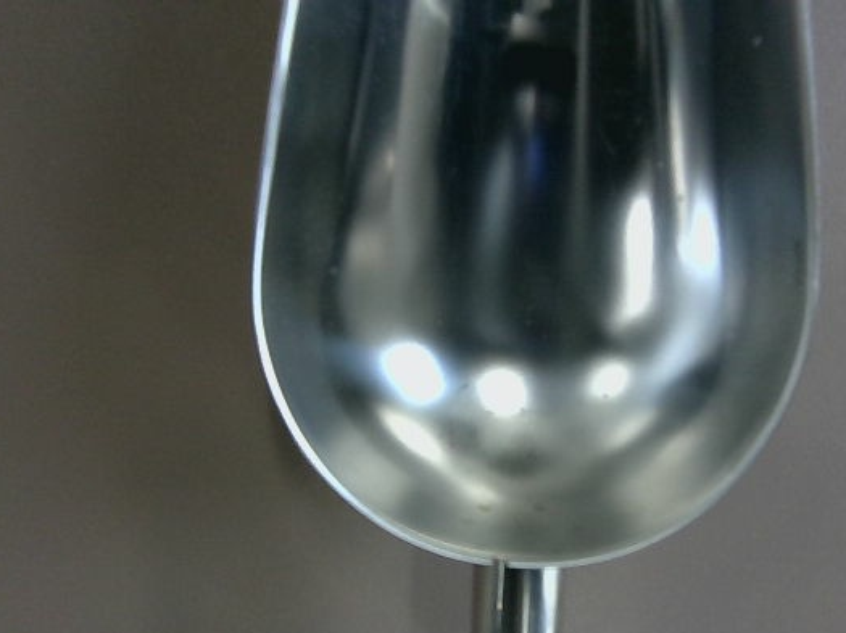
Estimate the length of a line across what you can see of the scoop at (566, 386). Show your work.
Actual span ≈ 9.9 cm
Edge pixels: (271, 386), (790, 386)
Apparent span = 790 - 271 = 519 px
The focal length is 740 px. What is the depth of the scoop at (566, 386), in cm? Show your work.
Depth = focal length × actual span / apparent span = 740 × 9.9 / 519 = 14.1 cm
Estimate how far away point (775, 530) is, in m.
0.20
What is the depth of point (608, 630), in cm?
20.6
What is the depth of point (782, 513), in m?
0.20
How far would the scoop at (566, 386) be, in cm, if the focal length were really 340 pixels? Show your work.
Depth = focal length × actual span / apparent span = 340 × 9.9 / 519 = 6.5 cm
